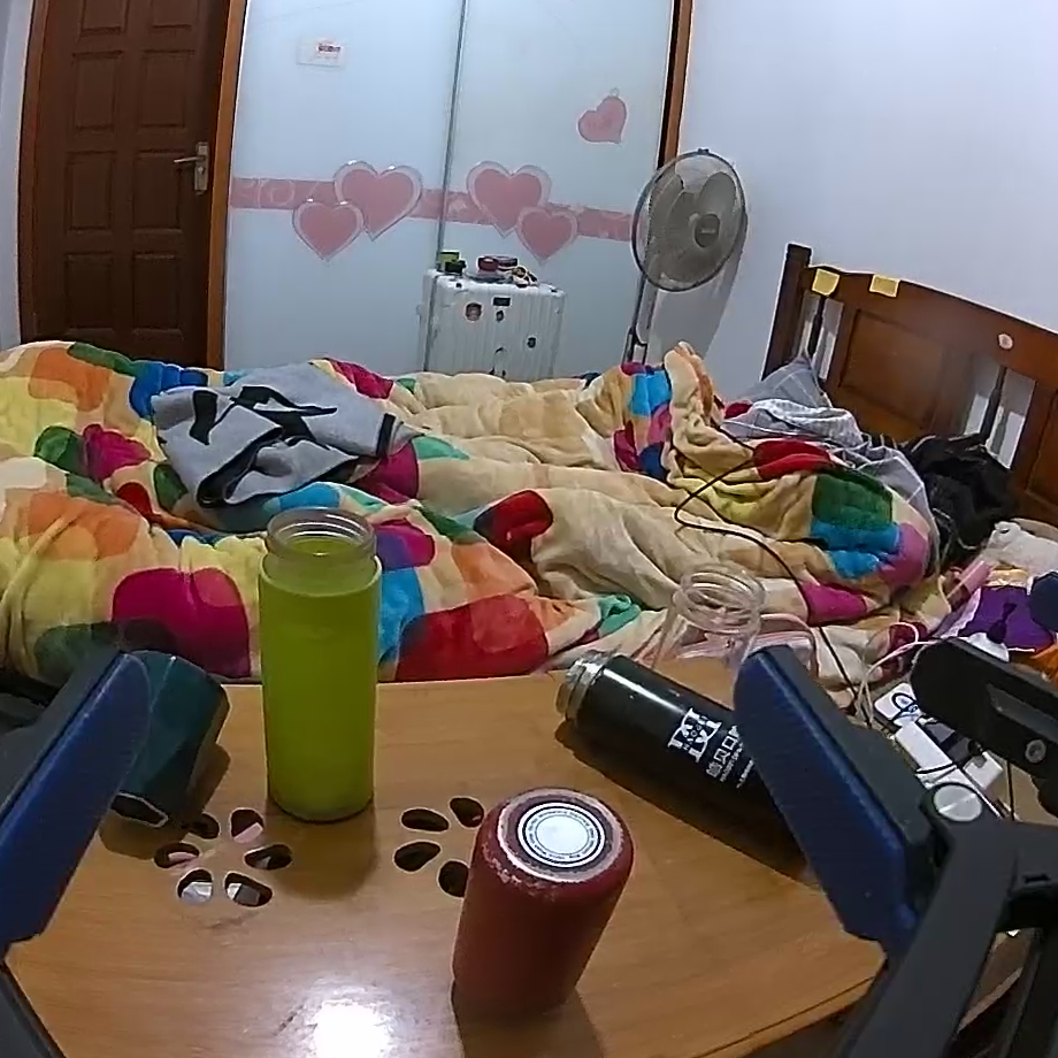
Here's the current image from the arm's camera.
### Suppose someone exchanges the positions of the black flask and the dark teal cup at x=175, y=727; where would the black flask sit relative to the dark teal cup at x=175, y=727 in the photo, left or right?
left

### Suppose a sound pulse were emitted from the camera. Which would it hit sooner, the red cup at x=543, y=905 or the black flask?
the red cup

### Once the photo is flipped top to bottom, which side of the frame holds the dark teal cup at x=175, y=727, right or left?
left

### Would it be a mistake to describe the green cup at x=319, y=652 as being to the left of the black flask in this photo?
no

### If two balls were rolled at equal speed straight from the camera, one to the black flask and one to the red cup at x=543, y=905, which object would be hit later, the black flask or the red cup at x=543, y=905?
the black flask

